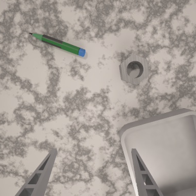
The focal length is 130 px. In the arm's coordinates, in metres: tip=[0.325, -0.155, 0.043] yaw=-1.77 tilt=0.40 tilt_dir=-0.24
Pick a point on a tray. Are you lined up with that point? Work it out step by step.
Tray: at (173, 152)
Going straight down, the gripper lands at: (98, 118)
Offset right in the picture ≈ 0.126 m
Offset up in the picture ≈ -0.059 m
Picture right, in the arm's axes = (cos(yaw), sin(yaw)) = (cos(-1.77), sin(-1.77)) = (-0.198, -0.980)
Picture up, in the arm's axes = (-sin(yaw), cos(yaw)) = (0.980, -0.198)
Move = offset right × picture right + offset up × picture up = 0.126 × (-0.198, -0.980) + (-0.059) × (0.980, -0.198) = (-0.083, -0.112) m
New position = tip + move = (0.325, -0.155) + (-0.083, -0.112) = (0.242, -0.267) m
Distance to move = √((-0.083)² + (-0.112)²) = 0.139 m
Lined up (within 0.02 m)? 0.139 ≥ 0.02, so no
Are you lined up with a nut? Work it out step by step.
Nut: at (141, 66)
Going straight down, the gripper lands at: (98, 118)
Offset right in the picture ≈ 0.065 m
Offset up in the picture ≈ 0.082 m
Picture right, in the arm's axes = (cos(yaw), sin(yaw)) = (cos(-1.77), sin(-1.77)) = (-0.198, -0.980)
Picture up, in the arm's axes = (-sin(yaw), cos(yaw)) = (0.980, -0.198)
Move = offset right × picture right + offset up × picture up = 0.065 × (-0.198, -0.980) + 0.082 × (0.980, -0.198) = (0.067, -0.080) m
New position = tip + move = (0.325, -0.155) + (0.067, -0.080) = (0.392, -0.235) m
Distance to move = √(0.067² + (-0.080)²) = 0.104 m
Lined up (within 0.02 m)? 0.104 ≥ 0.02, so no
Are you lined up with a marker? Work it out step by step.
Marker: at (60, 44)
Going straight down, the gripper lands at: (98, 118)
Offset right in the picture ≈ -0.054 m
Offset up in the picture ≈ 0.115 m
Picture right, in the arm's axes = (cos(yaw), sin(yaw)) = (cos(-1.77), sin(-1.77)) = (-0.198, -0.980)
Picture up, in the arm's axes = (-sin(yaw), cos(yaw)) = (0.980, -0.198)
Move = offset right × picture right + offset up × picture up = -0.054 × (-0.198, -0.980) + 0.115 × (0.980, -0.198) = (0.123, 0.030) m
New position = tip + move = (0.325, -0.155) + (0.123, 0.030) = (0.448, -0.125) m
Distance to move = √(0.123² + 0.030²) = 0.127 m
Lined up (within 0.02 m)? 0.127 ≥ 0.02, so no
